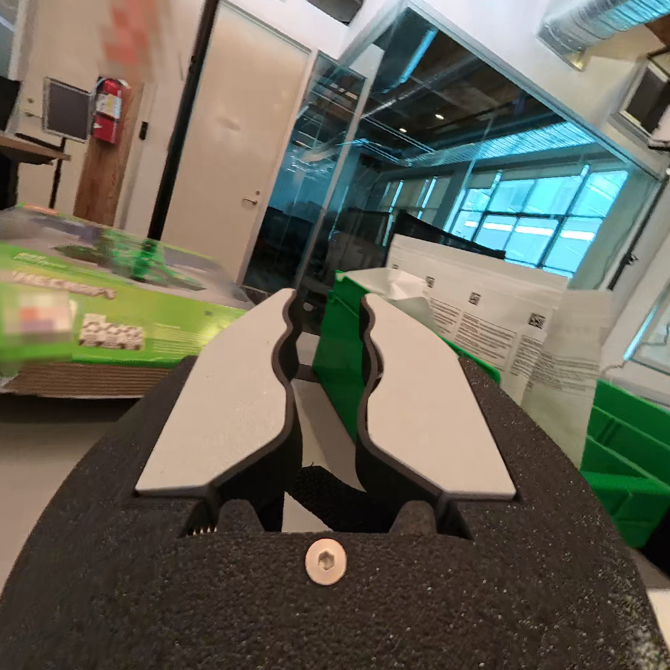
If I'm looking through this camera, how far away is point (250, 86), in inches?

123.9 in

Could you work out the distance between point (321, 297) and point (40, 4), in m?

3.193 m

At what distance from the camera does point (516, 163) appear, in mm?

4922 mm

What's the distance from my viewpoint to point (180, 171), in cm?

326.0 cm

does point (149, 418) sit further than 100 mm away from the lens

no

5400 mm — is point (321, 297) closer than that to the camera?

yes

